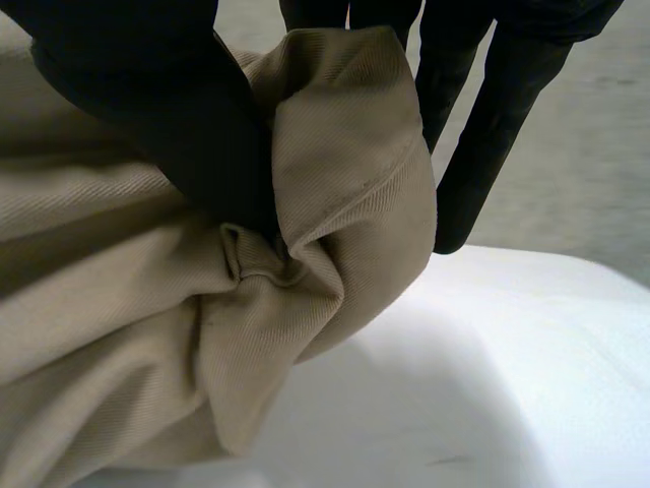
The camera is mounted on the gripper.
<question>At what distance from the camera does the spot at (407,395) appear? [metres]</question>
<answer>Maybe 0.192 metres.</answer>
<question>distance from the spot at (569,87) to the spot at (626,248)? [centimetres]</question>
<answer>Roughly 21.4 centimetres in a straight line.</answer>
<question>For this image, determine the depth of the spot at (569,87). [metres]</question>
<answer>I'd estimate 0.463 metres.</answer>
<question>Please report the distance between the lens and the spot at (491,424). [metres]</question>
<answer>Approximately 0.175 metres.</answer>
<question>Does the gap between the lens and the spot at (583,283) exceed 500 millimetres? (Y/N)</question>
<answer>N</answer>
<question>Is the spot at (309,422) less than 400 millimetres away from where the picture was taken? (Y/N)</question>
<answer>Y</answer>
